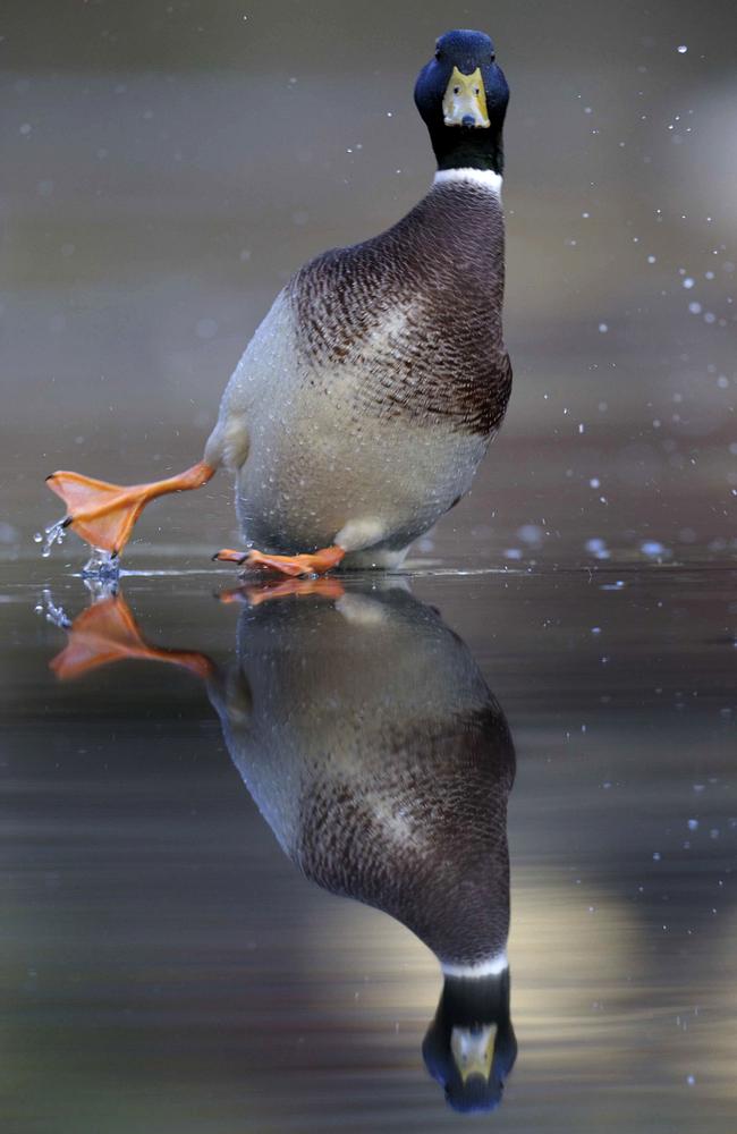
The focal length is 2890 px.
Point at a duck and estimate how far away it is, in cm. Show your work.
Position in the image: (364, 365)
Edge pixels: (237, 560), (505, 79)
Size in the image = √((505 - 237)² + (560 - 79)²) = 551 px
Physical size ≈ 30.0 cm
Distance from the camera = focal length · physical size / size in the image = 2890 · 30.0 / 551 = 157.4 cm
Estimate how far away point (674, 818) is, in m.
1.001
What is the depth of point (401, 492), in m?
1.585
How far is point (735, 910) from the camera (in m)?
0.917
